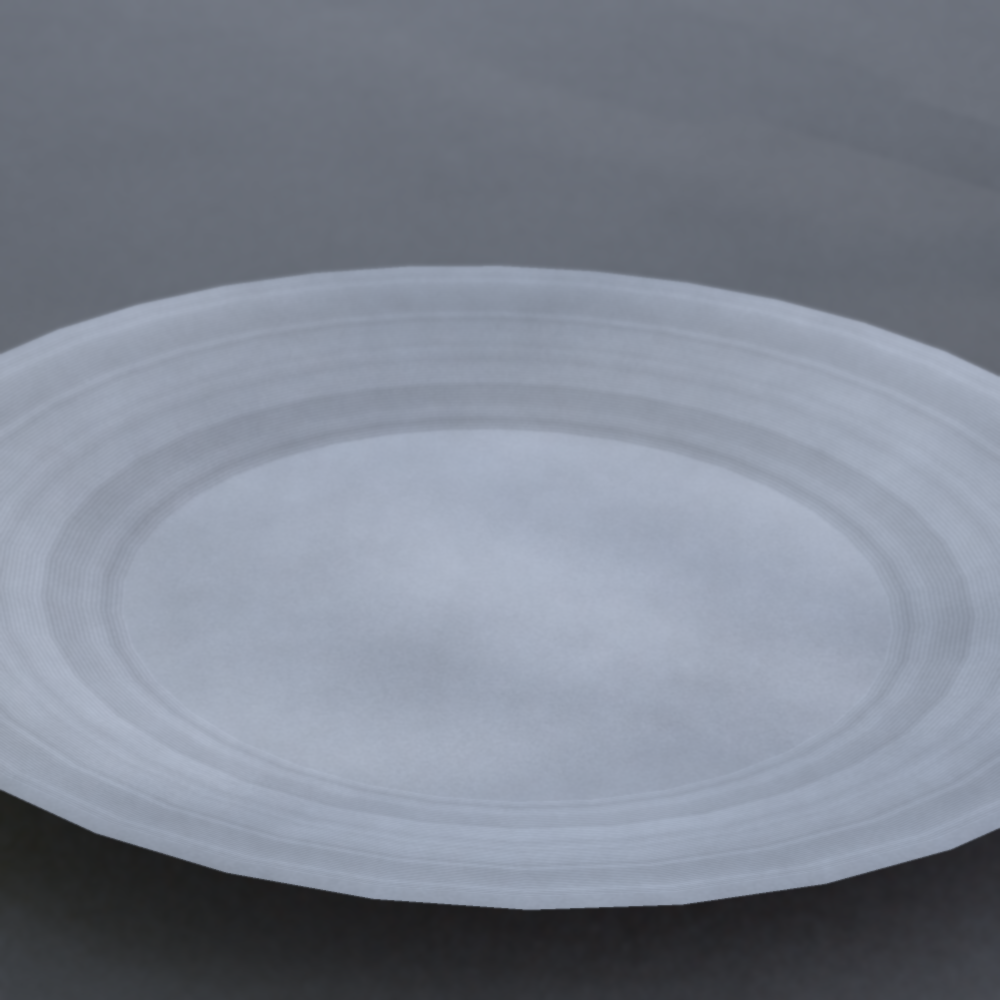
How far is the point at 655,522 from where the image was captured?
19.00 inches

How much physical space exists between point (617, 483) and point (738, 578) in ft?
0.15

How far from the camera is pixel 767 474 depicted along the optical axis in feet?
1.65

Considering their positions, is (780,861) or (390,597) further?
(390,597)

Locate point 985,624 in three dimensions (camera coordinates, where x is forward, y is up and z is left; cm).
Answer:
(43.8, -2.3, -8.8)

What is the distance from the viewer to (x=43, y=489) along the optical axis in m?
0.47

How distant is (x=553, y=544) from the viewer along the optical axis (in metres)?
0.47

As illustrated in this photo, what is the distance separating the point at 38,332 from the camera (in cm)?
56.9

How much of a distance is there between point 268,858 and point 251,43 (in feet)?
1.61

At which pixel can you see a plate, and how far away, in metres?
[502, 587], 0.456 metres

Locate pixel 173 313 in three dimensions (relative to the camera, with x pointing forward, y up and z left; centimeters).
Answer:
(53.0, 4.1, 7.1)

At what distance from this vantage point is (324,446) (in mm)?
509

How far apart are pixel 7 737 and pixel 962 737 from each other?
15.4 cm

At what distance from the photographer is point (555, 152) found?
702mm

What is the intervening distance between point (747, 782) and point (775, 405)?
141 mm

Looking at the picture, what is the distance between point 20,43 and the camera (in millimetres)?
783

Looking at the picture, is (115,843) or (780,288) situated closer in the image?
(115,843)

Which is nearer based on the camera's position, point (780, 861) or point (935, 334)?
point (780, 861)
